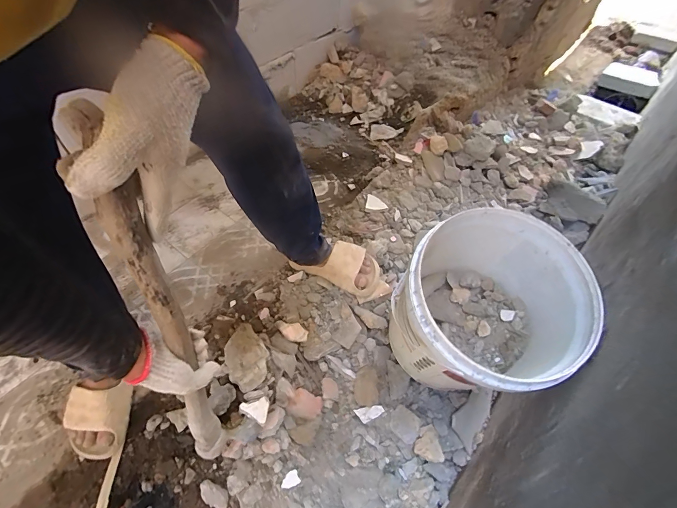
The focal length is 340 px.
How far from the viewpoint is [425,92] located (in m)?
1.313

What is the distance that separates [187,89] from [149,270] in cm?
18.8

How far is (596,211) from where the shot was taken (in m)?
1.025

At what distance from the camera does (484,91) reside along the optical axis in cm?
137.5

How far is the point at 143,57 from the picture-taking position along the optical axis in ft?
0.855

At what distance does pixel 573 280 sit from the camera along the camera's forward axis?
601 mm

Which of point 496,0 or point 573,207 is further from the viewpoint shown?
point 496,0

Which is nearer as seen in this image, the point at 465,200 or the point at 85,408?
the point at 85,408

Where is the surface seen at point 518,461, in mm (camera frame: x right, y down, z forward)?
(281, 323, 533)

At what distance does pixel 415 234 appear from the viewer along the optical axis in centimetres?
101.8

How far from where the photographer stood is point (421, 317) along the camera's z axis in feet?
1.820

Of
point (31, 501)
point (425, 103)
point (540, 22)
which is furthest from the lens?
point (540, 22)

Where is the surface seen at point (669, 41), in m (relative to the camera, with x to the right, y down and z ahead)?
(1.862, -1.192, 1.920)

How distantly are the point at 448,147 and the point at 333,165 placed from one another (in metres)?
0.402

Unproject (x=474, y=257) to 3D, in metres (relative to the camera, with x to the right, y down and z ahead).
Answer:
(0.298, 0.007, 0.748)

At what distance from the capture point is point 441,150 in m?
1.130

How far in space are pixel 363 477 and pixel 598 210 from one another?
0.991 metres

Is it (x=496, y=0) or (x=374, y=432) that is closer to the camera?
(x=374, y=432)

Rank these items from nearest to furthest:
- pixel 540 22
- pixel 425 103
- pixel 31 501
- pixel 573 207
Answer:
pixel 31 501, pixel 573 207, pixel 425 103, pixel 540 22

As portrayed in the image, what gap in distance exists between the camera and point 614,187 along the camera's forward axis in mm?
1133

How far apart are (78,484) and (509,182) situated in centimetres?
143.6

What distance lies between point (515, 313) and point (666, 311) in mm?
289

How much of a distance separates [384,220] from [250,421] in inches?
25.53
